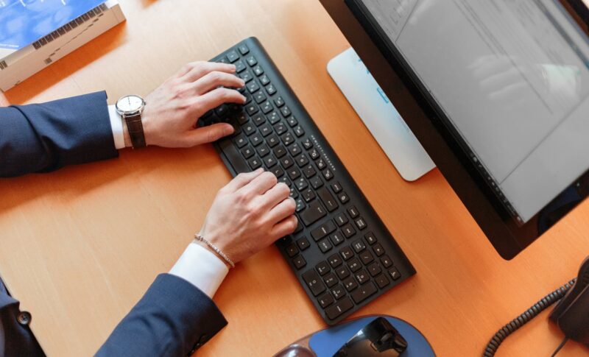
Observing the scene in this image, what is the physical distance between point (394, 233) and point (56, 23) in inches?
23.9

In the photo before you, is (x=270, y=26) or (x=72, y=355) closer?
(x=72, y=355)

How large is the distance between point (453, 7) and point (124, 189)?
518mm

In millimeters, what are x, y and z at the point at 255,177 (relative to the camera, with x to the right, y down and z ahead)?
(-57, -2, 758)

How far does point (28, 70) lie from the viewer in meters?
0.82

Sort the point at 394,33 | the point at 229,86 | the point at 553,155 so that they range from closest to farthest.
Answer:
1. the point at 553,155
2. the point at 394,33
3. the point at 229,86

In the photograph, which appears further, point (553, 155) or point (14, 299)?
point (14, 299)

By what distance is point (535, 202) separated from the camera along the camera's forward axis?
1.88ft

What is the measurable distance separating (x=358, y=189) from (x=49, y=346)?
48 cm

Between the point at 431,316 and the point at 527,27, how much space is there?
40 cm

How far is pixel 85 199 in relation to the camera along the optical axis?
2.52ft

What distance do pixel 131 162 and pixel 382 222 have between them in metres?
0.39

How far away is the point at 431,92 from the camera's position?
0.66 meters

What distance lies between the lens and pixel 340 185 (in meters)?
0.76

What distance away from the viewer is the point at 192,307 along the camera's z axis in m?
0.70

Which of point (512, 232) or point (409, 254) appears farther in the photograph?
point (409, 254)

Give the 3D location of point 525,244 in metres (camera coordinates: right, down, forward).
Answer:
(0.27, 0.08, 0.61)

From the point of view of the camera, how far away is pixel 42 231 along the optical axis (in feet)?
2.47

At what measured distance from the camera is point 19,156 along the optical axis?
747 millimetres

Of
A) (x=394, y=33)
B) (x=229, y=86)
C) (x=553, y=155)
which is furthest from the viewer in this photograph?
(x=229, y=86)

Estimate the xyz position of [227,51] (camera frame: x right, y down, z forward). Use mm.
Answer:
(-107, -204, 834)

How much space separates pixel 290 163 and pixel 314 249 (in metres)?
0.13

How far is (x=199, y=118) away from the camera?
2.66 ft
